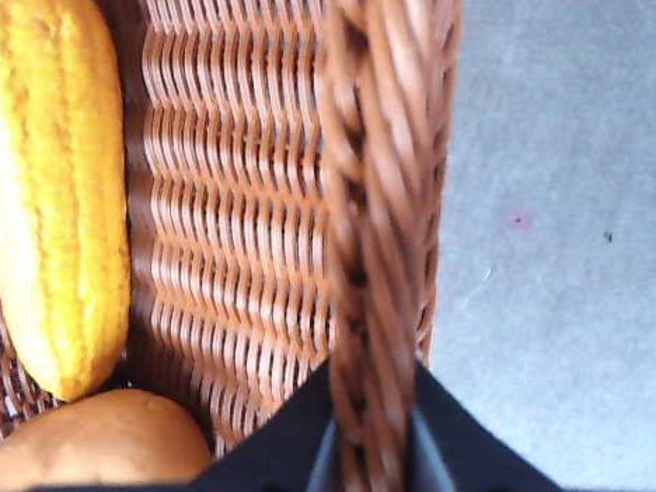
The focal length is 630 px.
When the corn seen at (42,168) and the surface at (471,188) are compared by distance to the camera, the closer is the corn seen at (42,168).
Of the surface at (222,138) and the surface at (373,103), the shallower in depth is the surface at (373,103).
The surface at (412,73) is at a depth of 9 cm.
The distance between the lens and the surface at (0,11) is 18 cm.
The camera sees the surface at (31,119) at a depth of 19 cm.
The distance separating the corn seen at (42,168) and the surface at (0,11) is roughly 4 cm.
